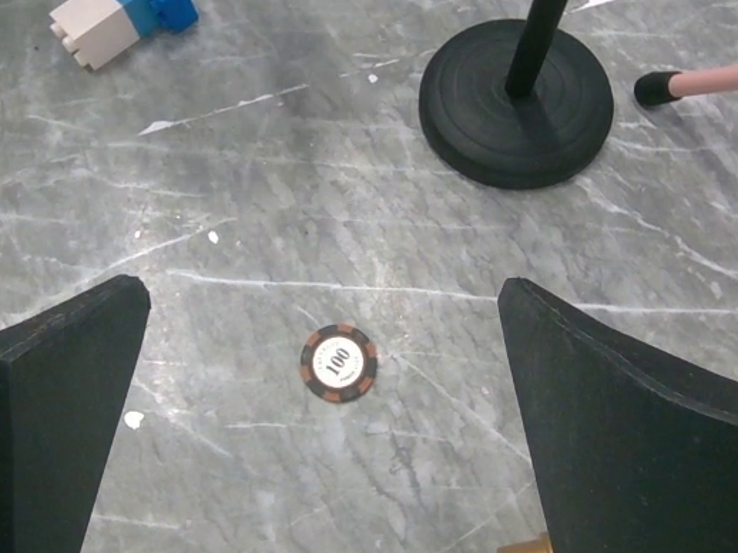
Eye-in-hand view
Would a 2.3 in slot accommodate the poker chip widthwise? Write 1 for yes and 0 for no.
1

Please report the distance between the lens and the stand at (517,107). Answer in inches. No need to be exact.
14 in.

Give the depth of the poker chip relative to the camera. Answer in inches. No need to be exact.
13 in.

